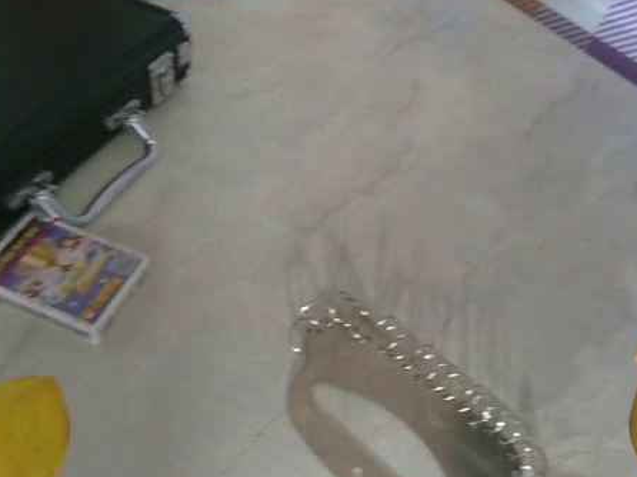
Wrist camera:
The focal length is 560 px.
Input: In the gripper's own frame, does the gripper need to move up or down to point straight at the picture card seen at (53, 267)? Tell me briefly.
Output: Shift down.
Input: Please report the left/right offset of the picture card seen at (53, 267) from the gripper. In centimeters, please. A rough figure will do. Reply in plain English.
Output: 18 centimetres left to line up with the picture card seen at (53, 267).
